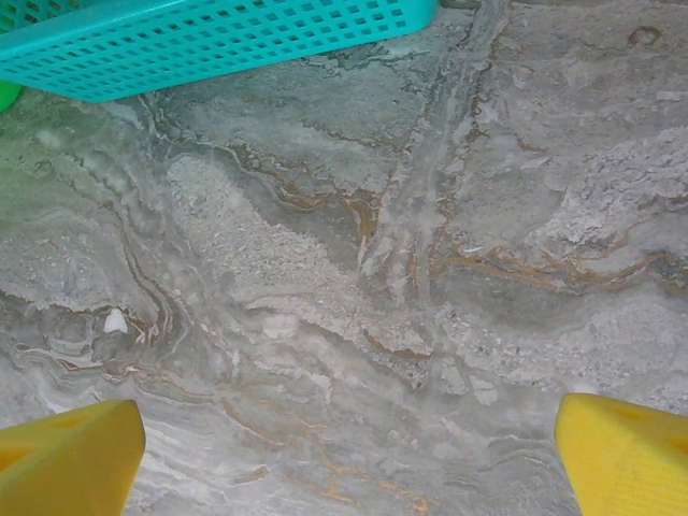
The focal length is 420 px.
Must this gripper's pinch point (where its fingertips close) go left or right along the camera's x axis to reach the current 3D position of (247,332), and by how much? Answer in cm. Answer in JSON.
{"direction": "left", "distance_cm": 6.4}

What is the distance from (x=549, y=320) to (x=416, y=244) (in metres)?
0.081

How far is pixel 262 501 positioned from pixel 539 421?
16.5cm

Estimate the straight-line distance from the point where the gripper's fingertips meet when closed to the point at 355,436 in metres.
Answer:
0.160

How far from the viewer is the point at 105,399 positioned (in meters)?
0.303

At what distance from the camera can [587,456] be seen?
0.084 m

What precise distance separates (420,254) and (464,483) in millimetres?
124

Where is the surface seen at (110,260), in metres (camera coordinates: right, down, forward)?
(-0.178, 0.002, 0.315)

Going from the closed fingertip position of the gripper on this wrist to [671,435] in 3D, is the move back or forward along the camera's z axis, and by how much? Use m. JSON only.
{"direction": "back", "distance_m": 0.022}

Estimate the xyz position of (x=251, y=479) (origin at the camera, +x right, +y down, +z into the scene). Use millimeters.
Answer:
(-58, 135, 254)

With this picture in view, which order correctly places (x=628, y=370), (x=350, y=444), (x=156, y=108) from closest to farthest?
(x=628, y=370)
(x=350, y=444)
(x=156, y=108)

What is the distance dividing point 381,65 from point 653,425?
0.819 feet

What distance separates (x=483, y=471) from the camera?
215mm

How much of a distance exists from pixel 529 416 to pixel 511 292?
0.063 metres

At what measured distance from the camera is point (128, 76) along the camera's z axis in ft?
0.936

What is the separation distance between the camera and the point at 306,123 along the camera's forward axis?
279mm

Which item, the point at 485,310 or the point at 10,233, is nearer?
the point at 485,310

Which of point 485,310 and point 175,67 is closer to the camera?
point 485,310

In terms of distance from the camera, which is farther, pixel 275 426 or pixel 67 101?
pixel 67 101

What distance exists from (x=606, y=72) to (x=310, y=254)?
0.639ft

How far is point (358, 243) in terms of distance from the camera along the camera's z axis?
25.5cm

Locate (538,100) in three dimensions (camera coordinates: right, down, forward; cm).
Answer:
(10.8, -8.9, 23.4)

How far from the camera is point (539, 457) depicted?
0.684 ft

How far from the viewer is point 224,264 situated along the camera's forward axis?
28.3 cm

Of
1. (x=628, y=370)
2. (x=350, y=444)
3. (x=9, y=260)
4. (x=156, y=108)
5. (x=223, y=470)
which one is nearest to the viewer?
(x=628, y=370)

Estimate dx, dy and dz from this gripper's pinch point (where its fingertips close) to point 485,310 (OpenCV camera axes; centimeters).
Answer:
(7.5, -0.7, 13.3)

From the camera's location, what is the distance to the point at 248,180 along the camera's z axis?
0.940 ft
